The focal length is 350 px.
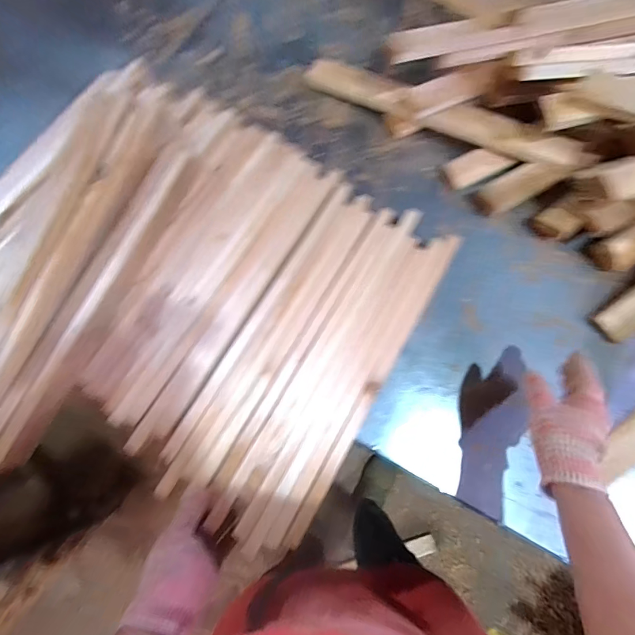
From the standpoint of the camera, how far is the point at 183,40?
0.74 metres

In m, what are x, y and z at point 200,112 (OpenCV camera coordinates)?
(-0.211, -0.370, 0.640)

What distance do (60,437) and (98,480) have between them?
8.16 inches

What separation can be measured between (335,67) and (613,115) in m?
0.50

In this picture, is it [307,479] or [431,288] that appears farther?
[431,288]

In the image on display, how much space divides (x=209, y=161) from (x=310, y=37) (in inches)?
16.04

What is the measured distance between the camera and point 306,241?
1.833ft

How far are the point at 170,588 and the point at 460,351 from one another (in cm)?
49.3

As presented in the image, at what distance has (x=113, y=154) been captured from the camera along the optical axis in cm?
54.8

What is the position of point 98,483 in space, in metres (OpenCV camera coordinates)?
(-0.653, 0.495, 1.058)

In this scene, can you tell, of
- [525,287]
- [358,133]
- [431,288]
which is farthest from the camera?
[358,133]

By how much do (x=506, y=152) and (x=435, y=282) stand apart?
0.958 ft

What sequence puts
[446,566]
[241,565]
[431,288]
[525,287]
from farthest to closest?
[446,566] → [525,287] → [431,288] → [241,565]

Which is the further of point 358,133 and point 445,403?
point 358,133

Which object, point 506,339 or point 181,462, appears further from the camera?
point 506,339

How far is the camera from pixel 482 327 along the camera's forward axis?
583 millimetres

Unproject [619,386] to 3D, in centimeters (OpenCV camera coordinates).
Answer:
(49.5, 11.4, 58.1)

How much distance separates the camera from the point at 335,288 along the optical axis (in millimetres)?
539

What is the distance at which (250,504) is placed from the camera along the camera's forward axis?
45.9cm

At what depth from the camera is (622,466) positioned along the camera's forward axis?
505 millimetres

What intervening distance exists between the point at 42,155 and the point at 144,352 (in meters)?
0.38

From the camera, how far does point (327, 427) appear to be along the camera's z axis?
0.49m

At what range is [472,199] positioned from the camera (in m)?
0.62
